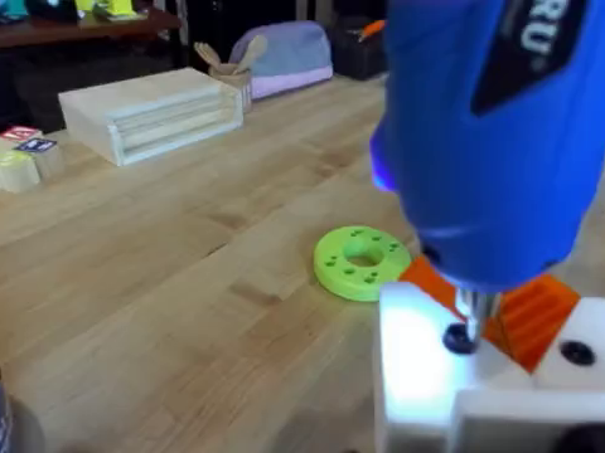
1. What's the overall length of the wooden box at pixel (158, 113) in centimetres? No need to be exact.
About 22 cm
